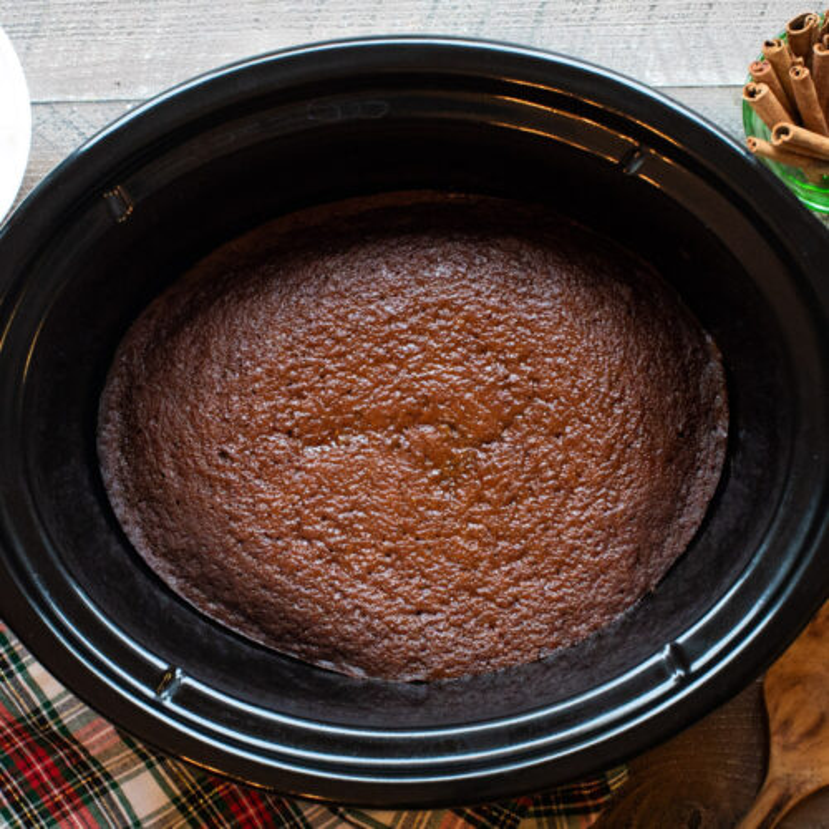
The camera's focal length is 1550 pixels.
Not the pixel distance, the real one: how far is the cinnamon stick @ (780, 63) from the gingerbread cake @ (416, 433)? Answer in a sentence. The actual distance between the cinnamon stick @ (780, 63) and the gingerbread cake @ (416, 433) is close to 20.0 cm.
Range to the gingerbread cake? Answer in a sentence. In camera coordinates, the gingerbread cake has a depth of 61.7 cm.
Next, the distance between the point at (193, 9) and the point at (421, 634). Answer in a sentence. The point at (193, 9) and the point at (421, 634) sit about 28.4 cm from each other.
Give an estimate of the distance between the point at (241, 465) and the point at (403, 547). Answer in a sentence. Measured point to point, the point at (241, 465) and the point at (403, 547) are 7.3 cm apart.
